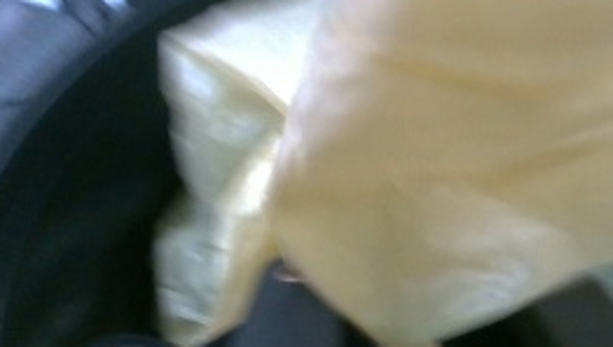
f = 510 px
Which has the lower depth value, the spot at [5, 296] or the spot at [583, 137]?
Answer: the spot at [583, 137]
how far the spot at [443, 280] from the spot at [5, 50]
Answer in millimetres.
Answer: around 1858 millimetres
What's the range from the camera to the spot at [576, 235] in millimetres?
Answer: around 73 millimetres
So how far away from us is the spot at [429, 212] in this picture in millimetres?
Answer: around 73 millimetres
